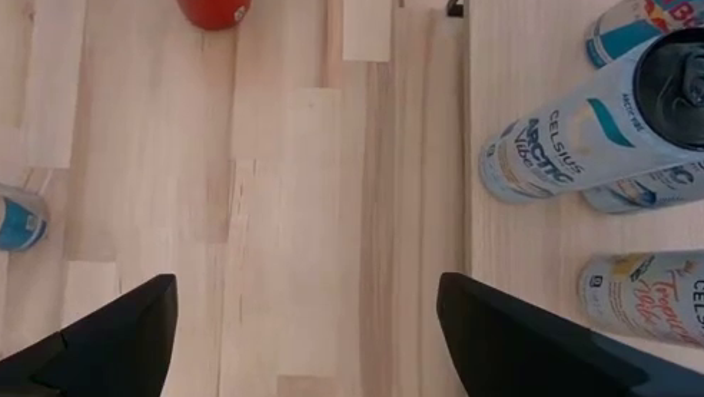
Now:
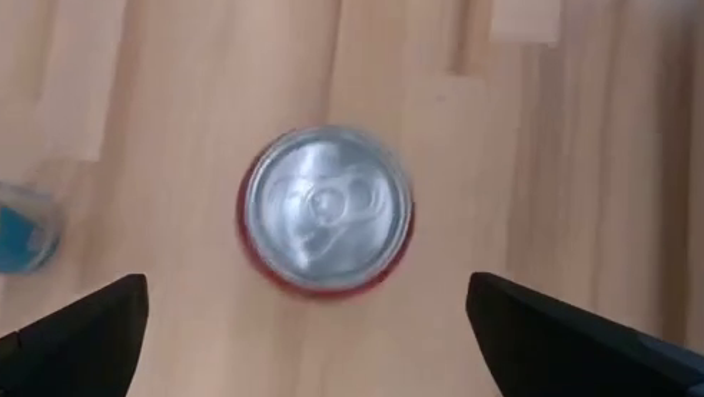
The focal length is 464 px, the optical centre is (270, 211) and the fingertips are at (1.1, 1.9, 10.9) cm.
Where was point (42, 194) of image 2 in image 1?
[31, 192]
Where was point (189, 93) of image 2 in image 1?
[132, 119]
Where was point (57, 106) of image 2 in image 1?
[36, 130]
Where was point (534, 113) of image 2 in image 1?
[375, 111]
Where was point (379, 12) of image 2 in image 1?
[265, 47]
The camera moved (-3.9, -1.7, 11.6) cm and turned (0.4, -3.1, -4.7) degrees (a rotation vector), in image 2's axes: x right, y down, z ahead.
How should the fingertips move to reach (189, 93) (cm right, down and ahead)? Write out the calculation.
In image 1: (132, 119)
Lens distortion: small
With the camera's turn undone = (132, 119) rotated by (-0.4, 3.1, 4.7) degrees = (167, 114)
Disparity in x = 167 - 189 = -22 px
Pixels from centre = 167 - 270 = -103 px
Depth = (focal length × move right - pixels from centre × move ahead) / disparity = (464 × (-3.9) - (-103) × 11.6) / (-22) = (-1809.6 - (-1194.8)) / (-22) = -614.8 / (-22) = 27.9 cm
Right of the camera = (x - centre x) × depth / focal length = (189 - 270) × 27.9 / 464 = -4.9 cm
Down from the camera = (y - centre y) × depth / focal length = (93 - 211) × 27.9 / 464 = -7.1 cm
From the fingertips = (right, down, depth) - fingertips = (-4.9, -7.1, 27.9) - (1.1, 1.9, 10.9) = (-6.0, -9.0, 17.0) cm
Between the fingers? no
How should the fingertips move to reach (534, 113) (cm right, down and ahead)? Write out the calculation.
In image 1: (375, 111)
Lens distortion: small
With the camera's turn undone = (375, 111) rotated by (-0.4, 3.1, 4.7) degrees = (409, 123)
Disparity in x = 409 - 534 = -125 px
Pixels from centre = 409 - 270 = 139 px
Depth = (focal length × move right - pixels from centre × move ahead) / disparity = (464 × (-3.9) - 139 × 11.6) / (-125) = (-1809.6 - 1612.4) / (-125) = -3422 / (-125) = 27.4 cm
Right of the camera ≈ 15.8 cm
Down from the camera ≈ -5.8 cm
From the fingertips = (right, down, depth) - fingertips = (15.8, -5.8, 27.4) - (1.1, 1.9, 10.9) = (14.7, -7.7, 16.5) cm
Between the fingers? no
